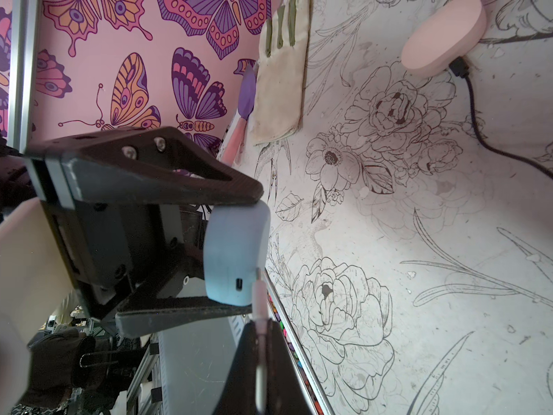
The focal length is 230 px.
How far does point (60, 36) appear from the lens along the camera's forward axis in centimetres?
40.6

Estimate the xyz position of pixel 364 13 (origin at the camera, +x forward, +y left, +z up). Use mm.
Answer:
(303, -111, 232)

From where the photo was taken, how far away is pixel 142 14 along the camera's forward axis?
44.1 centimetres

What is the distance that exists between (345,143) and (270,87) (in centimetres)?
20.7

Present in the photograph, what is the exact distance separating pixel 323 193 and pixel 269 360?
249mm

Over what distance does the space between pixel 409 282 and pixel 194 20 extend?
59.1 centimetres

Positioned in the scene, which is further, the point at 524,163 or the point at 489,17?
the point at 489,17

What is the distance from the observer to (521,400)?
6.31 inches

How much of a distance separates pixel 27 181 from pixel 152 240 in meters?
0.083

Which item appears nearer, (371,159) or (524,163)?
(524,163)

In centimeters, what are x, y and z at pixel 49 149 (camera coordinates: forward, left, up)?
(9.0, 9.5, 2.2)

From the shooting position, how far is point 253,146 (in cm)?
45.5

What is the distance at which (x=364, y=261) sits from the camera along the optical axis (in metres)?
0.251

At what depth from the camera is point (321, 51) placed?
352 millimetres

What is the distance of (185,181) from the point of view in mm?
100

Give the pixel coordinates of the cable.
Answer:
(260, 370)

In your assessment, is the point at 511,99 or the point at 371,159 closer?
the point at 511,99

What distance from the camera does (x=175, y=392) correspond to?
53.8cm
